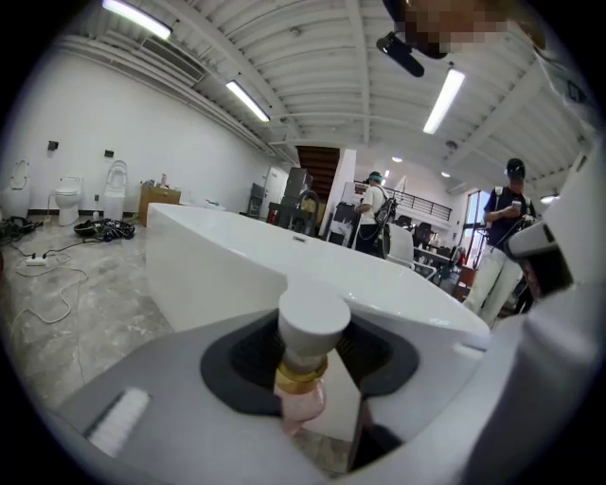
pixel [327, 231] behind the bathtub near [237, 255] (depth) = 3.11 m
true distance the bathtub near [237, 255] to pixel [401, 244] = 1.53 m
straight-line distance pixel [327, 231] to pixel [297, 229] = 0.70 m
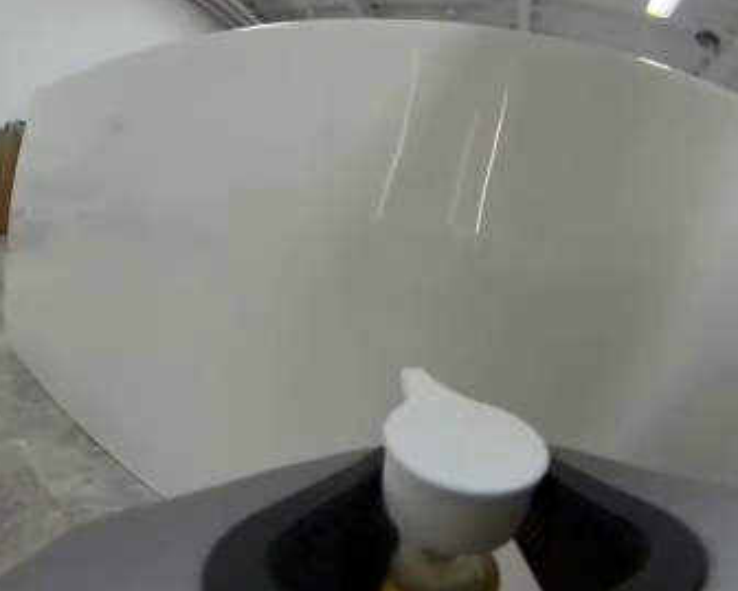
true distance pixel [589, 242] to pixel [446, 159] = 0.25 m
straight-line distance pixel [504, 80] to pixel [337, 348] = 0.50 m
